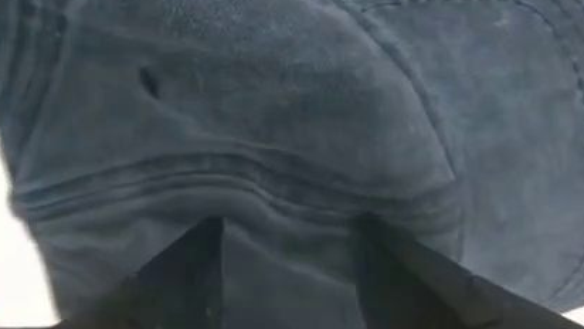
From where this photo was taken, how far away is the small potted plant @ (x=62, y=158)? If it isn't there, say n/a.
n/a
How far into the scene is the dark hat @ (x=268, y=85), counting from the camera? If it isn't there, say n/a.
approx. 105 millimeters
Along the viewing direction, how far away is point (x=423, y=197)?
approx. 111 millimeters
